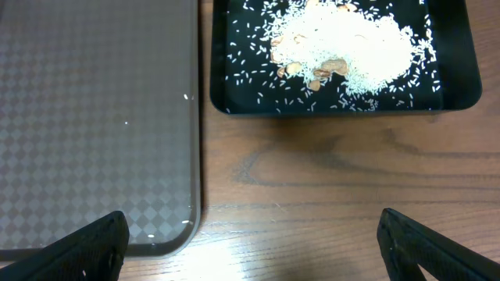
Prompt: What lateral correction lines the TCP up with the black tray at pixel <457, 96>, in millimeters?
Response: 226 to the right

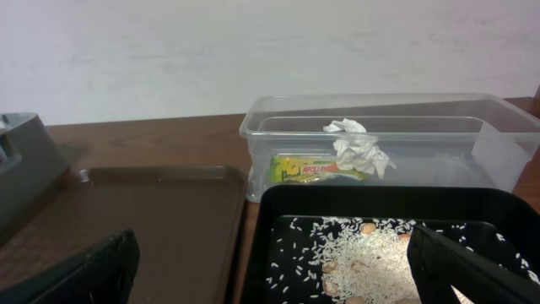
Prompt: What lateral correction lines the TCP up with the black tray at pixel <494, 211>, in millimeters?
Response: 246 to the right

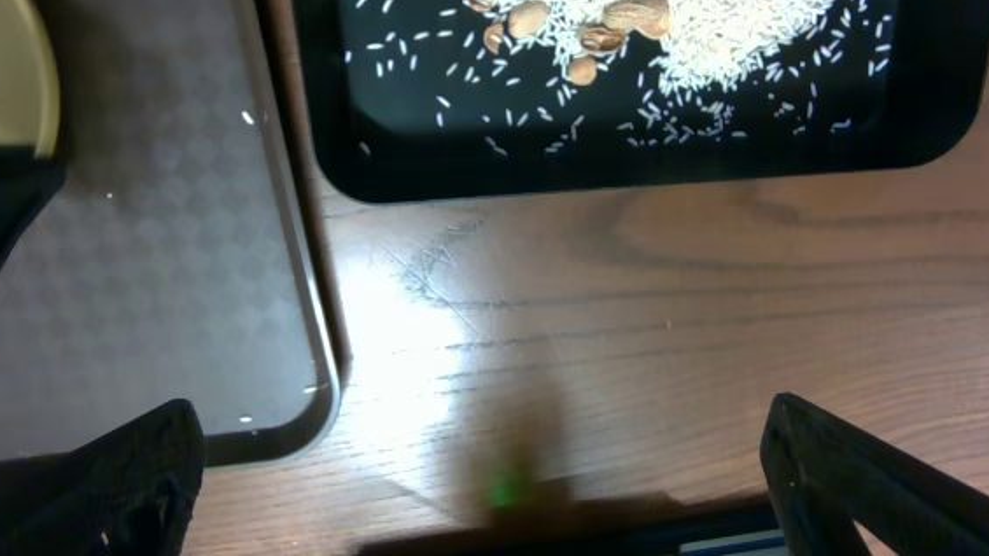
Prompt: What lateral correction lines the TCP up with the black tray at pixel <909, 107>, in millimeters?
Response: 201 to the right

